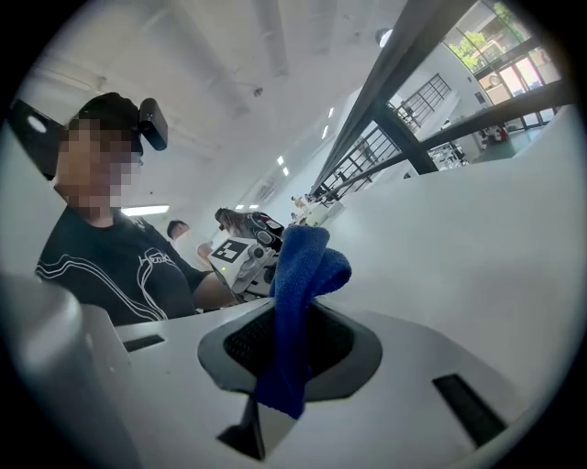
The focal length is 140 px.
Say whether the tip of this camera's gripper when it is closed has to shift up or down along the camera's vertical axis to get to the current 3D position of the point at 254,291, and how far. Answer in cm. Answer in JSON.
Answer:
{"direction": "down", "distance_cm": 3.6}

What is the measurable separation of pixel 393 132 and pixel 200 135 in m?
3.580

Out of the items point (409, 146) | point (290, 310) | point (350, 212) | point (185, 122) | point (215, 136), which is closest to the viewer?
point (290, 310)

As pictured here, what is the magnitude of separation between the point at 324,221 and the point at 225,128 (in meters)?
3.619

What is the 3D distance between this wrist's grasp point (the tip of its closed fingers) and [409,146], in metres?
0.552

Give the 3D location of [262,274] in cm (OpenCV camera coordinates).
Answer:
(-5.2, 6.9, 22.6)

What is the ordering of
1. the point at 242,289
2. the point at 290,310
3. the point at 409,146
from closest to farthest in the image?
the point at 290,310 → the point at 242,289 → the point at 409,146

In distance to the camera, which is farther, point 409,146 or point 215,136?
point 215,136

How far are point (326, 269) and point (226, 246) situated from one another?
216mm

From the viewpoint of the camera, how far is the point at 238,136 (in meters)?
3.131

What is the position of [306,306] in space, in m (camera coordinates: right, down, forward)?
(0.010, 0.054, 0.095)

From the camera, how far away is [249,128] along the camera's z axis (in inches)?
122.95

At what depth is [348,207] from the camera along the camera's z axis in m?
0.593

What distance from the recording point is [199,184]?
337.3cm

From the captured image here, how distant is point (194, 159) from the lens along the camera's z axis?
8.917 feet

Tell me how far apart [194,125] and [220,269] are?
11.314 ft

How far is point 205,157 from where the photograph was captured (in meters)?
2.919

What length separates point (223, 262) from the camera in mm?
219

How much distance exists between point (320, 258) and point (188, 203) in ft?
15.567

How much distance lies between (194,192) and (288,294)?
4.577 m

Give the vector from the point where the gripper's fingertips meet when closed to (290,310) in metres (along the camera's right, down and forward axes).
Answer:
(0.005, 0.000, -0.017)

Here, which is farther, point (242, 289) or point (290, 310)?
point (242, 289)

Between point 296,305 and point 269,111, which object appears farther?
point 269,111

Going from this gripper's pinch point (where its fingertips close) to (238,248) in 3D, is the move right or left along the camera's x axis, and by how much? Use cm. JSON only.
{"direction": "left", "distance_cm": 9.5}

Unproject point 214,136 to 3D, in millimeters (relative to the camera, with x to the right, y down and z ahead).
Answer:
(-1890, -2305, 2633)

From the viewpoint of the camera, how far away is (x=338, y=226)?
20.06 inches

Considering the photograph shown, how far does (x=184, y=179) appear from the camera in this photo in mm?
2879
